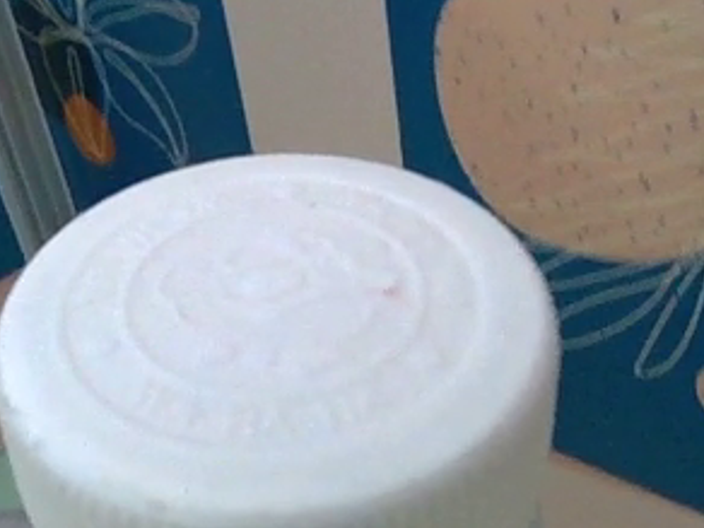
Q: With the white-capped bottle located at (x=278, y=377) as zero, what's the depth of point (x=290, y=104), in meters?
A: around 0.508 m
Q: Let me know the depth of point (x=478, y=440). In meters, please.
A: around 0.060 m
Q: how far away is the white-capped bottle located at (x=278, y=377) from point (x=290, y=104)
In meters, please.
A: around 0.520 m
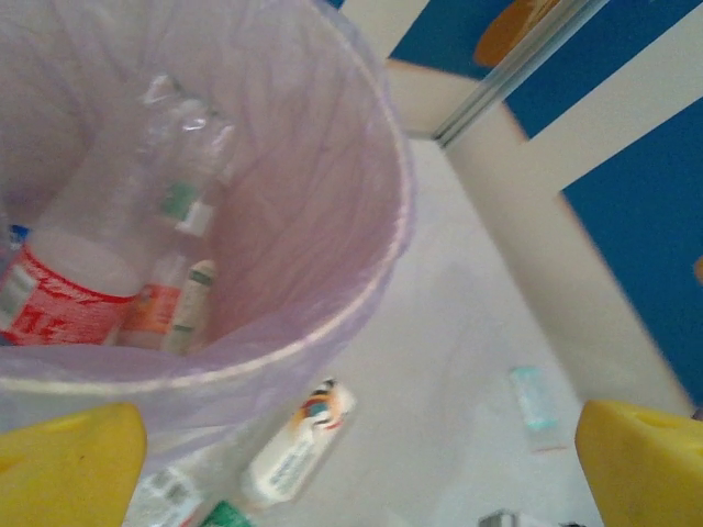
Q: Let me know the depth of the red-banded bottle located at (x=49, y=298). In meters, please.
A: around 0.227 m
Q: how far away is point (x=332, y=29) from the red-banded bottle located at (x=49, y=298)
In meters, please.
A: around 0.218 m
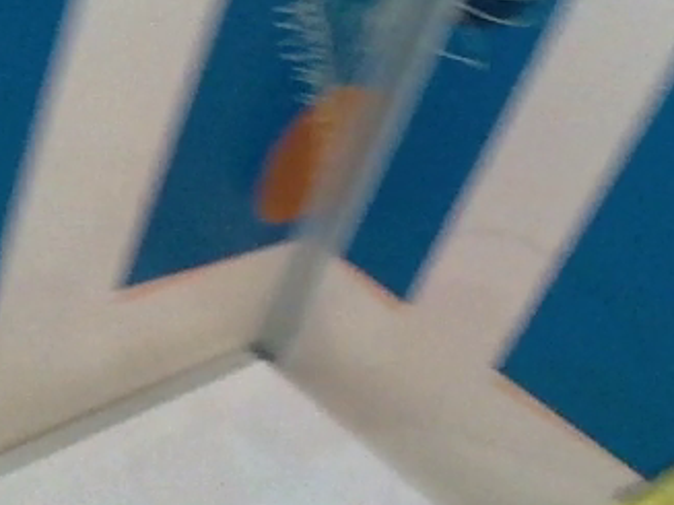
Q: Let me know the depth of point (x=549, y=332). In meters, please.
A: around 0.797 m
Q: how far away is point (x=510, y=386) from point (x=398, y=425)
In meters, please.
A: around 0.142 m
